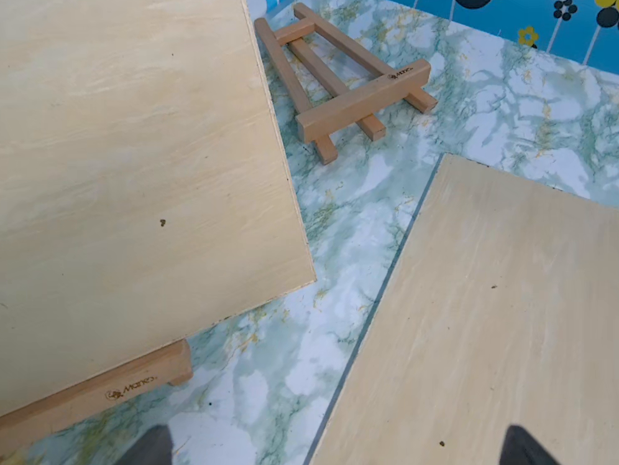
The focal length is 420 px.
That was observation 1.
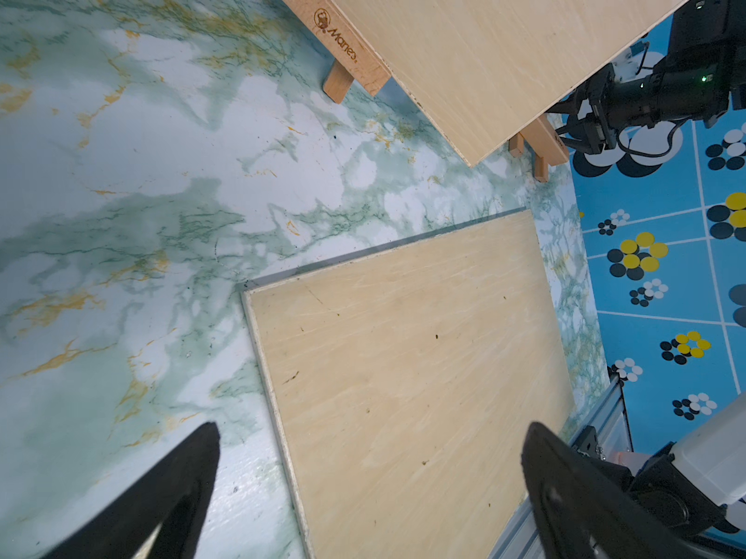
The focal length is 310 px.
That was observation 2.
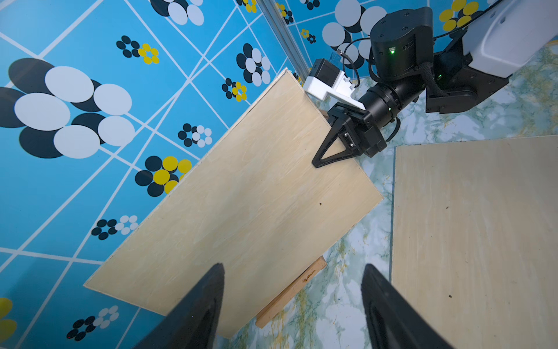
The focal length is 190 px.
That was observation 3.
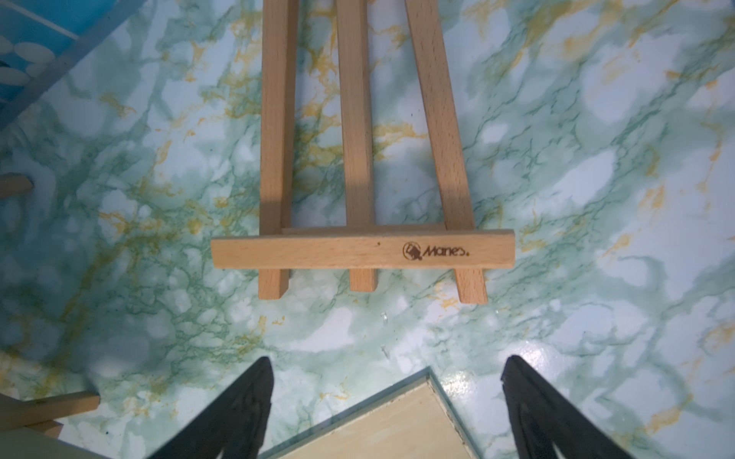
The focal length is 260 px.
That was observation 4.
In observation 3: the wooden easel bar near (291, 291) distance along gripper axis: 8 in
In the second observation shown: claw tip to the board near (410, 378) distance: 8 in
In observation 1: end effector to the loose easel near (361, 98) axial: 18 in
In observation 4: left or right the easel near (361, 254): left
